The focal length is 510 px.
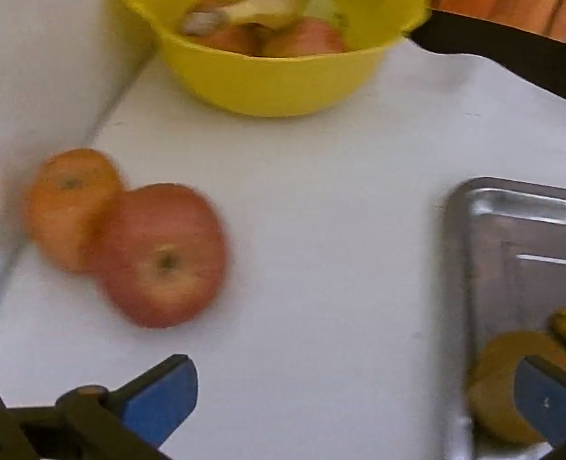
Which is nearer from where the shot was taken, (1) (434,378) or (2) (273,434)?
(2) (273,434)

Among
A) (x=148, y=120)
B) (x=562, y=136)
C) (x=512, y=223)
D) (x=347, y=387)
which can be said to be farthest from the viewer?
(x=562, y=136)

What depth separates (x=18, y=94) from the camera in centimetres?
25.6

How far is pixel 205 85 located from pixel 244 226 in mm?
100

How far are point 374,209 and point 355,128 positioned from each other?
0.251 feet

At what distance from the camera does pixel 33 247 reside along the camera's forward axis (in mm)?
291

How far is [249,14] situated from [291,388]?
20.5 cm

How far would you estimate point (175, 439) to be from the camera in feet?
0.77

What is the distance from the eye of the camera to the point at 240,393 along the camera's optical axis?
0.25m

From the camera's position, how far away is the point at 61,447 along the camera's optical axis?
0.09 meters

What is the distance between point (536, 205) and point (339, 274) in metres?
0.15

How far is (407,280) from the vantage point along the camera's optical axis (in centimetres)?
30.0

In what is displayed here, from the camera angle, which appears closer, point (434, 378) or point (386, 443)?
point (386, 443)

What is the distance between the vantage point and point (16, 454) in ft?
0.22

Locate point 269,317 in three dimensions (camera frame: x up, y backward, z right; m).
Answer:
(-0.048, -0.279, -0.008)

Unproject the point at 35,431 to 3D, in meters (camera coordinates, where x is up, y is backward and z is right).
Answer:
(-0.037, -0.083, -0.048)

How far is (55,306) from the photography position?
27.1 centimetres

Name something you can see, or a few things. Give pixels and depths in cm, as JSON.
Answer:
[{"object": "yellow scalloped bowl", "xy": [271, 64], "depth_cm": 27.8}, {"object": "white table", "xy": [339, 208], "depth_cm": 32.7}, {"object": "steel tray", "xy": [558, 228], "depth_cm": 32.6}, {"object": "red apple", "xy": [165, 266], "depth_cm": 23.6}]
